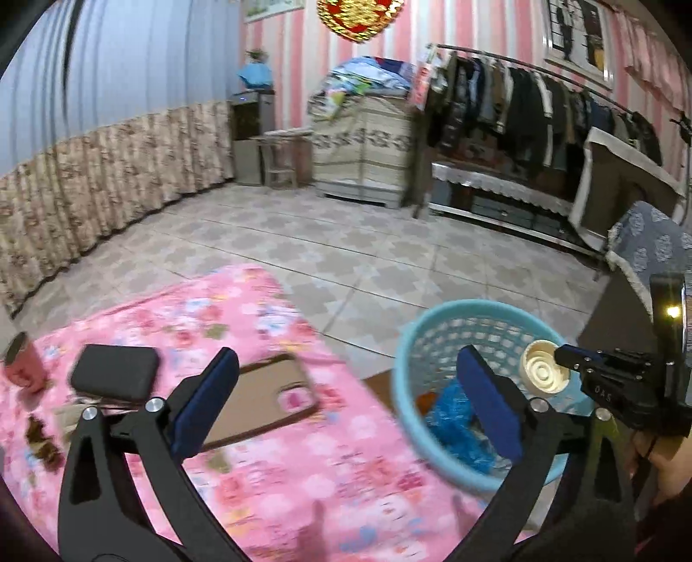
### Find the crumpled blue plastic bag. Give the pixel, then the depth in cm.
(454, 423), 30.4 centimetres

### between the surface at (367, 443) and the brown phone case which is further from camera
The brown phone case

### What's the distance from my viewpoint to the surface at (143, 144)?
163.7 centimetres

